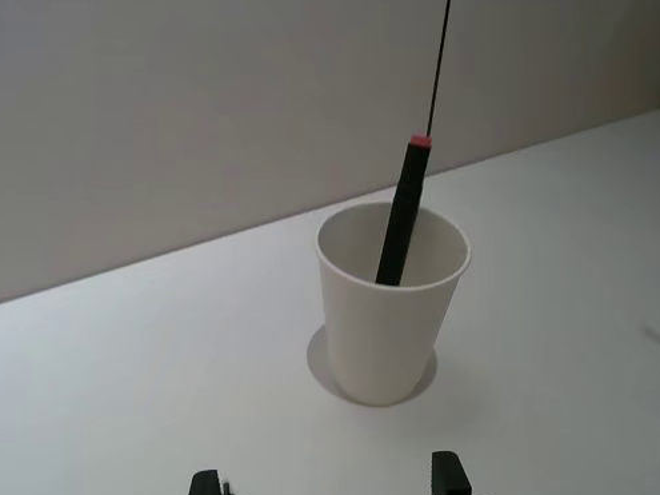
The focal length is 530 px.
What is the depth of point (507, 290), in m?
0.425
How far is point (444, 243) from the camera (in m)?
0.303
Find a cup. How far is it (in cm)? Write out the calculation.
Pixel: (382, 328)
Edges: (320, 275), (440, 324)
Size in pixels = sqrt((440 - 320)**2 + (324 - 275)**2) = 130 px
Physical size ~ 7.2 cm
Depth = focal length * physical size / size in pixels = 530 * 7.2 / 130 = 29.4 cm
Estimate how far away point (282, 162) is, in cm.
46.5
